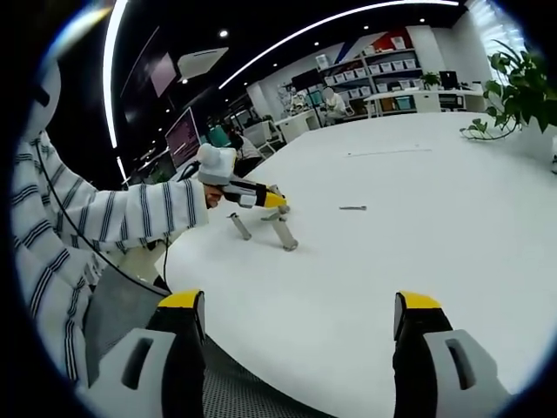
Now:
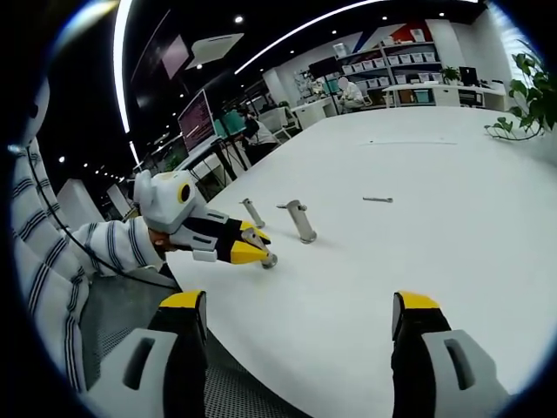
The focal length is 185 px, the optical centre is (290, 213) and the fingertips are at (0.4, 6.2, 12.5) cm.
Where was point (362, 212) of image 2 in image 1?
[341, 220]
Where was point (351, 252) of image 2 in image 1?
[329, 256]
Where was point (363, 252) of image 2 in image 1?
[340, 255]
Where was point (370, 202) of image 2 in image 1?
[347, 210]
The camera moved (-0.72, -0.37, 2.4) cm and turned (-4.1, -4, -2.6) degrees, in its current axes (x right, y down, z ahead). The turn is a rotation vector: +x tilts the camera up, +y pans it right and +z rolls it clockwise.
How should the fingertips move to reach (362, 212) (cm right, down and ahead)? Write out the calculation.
Same point in image 1: (341, 220)
Lens distortion: small
Corrected for the turn = (341, 220) rotated by (4.1, 4, 2.6) degrees = (355, 209)
Disparity in x = 355 − 362 = -7 px, too small to triangulate
Depth ≈ 27.4 cm
Right of the camera ≈ 11.3 cm
Down from the camera ≈ -0.2 cm
Offset = (right, down, depth) − fingertips = (11.3, -0.2, 27.4) − (0.4, 6.2, 12.5) = (10.9, -6.4, 14.9) cm
Between the fingers? no
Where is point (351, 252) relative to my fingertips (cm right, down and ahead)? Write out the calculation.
Same point in image 1: (329, 256)
Lens distortion: too large to triangulate
Depth ≈ 22.5 cm
Right of the camera ≈ 7.8 cm
Down from the camera ≈ 5.0 cm
Offset = (right, down, depth) − fingertips = (7.8, 5.0, 22.5) − (0.4, 6.2, 12.5) = (7.4, -1.2, 10.0) cm
Between the fingers? no
